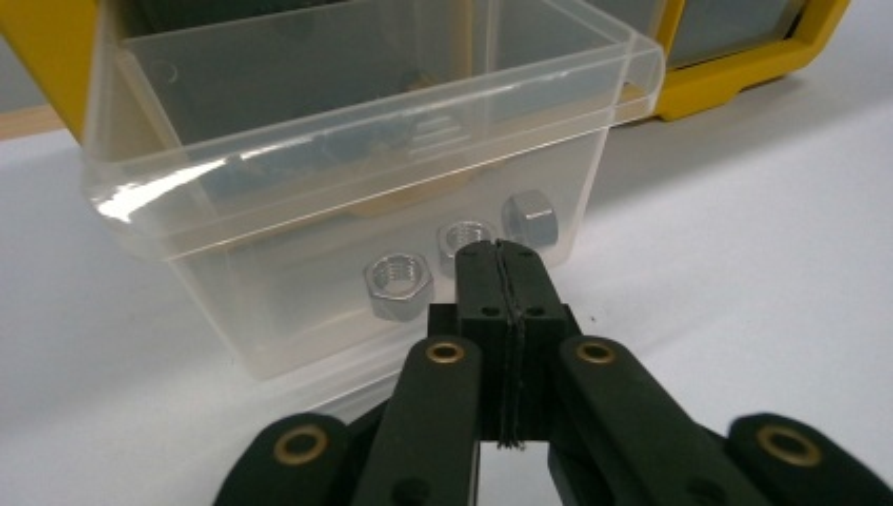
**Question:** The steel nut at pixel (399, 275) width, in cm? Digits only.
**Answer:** 2.1

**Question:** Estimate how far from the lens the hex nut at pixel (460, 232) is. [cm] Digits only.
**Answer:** 14.2

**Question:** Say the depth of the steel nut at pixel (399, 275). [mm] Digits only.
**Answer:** 146

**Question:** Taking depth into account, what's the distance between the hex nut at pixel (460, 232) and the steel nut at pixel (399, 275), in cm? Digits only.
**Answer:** 2.4

